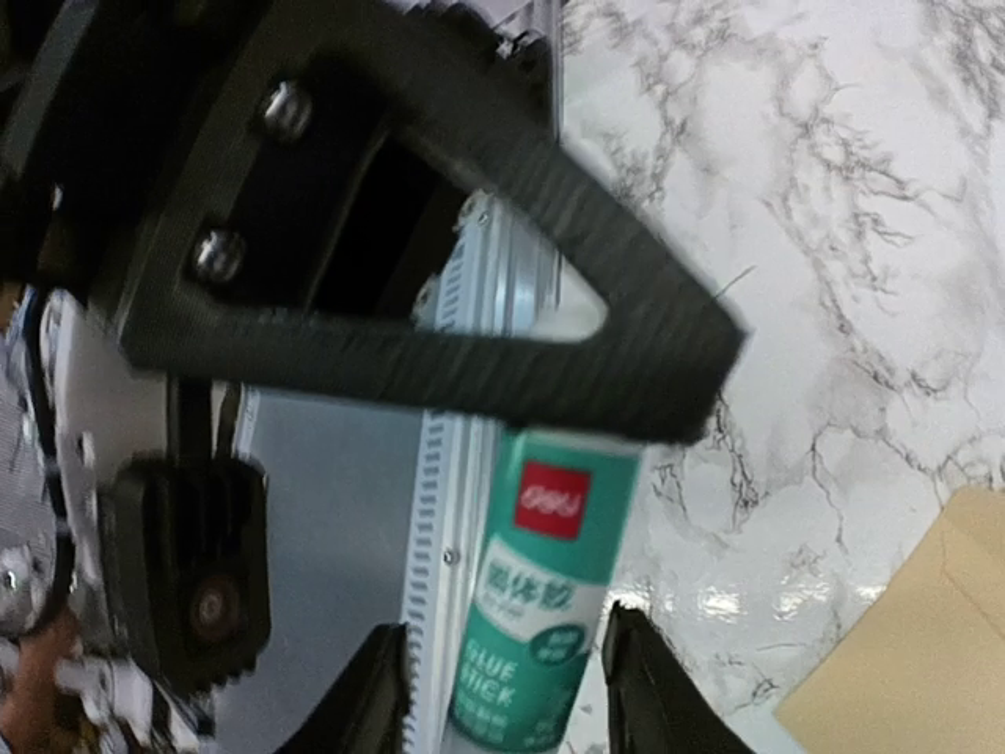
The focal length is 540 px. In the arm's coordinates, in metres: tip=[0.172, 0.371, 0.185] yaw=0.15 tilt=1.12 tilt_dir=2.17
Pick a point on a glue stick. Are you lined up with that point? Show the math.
Glue stick: pixel (534, 613)
Where the gripper would land, going straight down: (748, 623)
Error right in the picture ≈ 0.025 m, after correcting for the viewing angle (in raw pixels, the point is left of the landing spot)
Error up in the picture ≈ 0.005 m
Picture right, in the arm's axes = (cos(yaw), sin(yaw)) = (cos(0.15), sin(0.15)) = (0.989, 0.149)
Picture up, in the arm's axes = (-sin(yaw), cos(yaw)) = (-0.149, 0.989)
Move = error right × picture right + error up × picture up = 0.025 × (0.989, 0.149) + 0.005 × (-0.149, 0.989) = (0.024, 0.009) m
Target = tip + move = (0.172, 0.371) + (0.024, 0.009) = (0.196, 0.380) m
Distance to move = √(0.024² + 0.009²) = 0.026 m
Lined up (within 0.02 m)? 0.026 ≥ 0.02, so no
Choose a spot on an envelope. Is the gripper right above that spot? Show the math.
Envelope: pixel (925, 644)
Where the gripper would land, going straight down: (748, 623)
Error right in the picture ≈ 0.079 m
Error up in the picture ≈ -0.025 m
Picture right, in the arm's axes = (cos(yaw), sin(yaw)) = (cos(0.15), sin(0.15)) = (0.989, 0.149)
Picture up, in the arm's axes = (-sin(yaw), cos(yaw)) = (-0.149, 0.989)
Move = error right × picture right + error up × picture up = 0.079 × (0.989, 0.149) + (-0.025) × (-0.149, 0.989) = (0.082, -0.013) m
Target = tip + move = (0.172, 0.371) + (0.082, -0.013) = (0.254, 0.358) m
Distance to move = √(0.082² + (-0.013)²) = 0.083 m
Lined up (within 0.02 m)? 0.083 ≥ 0.02, so no
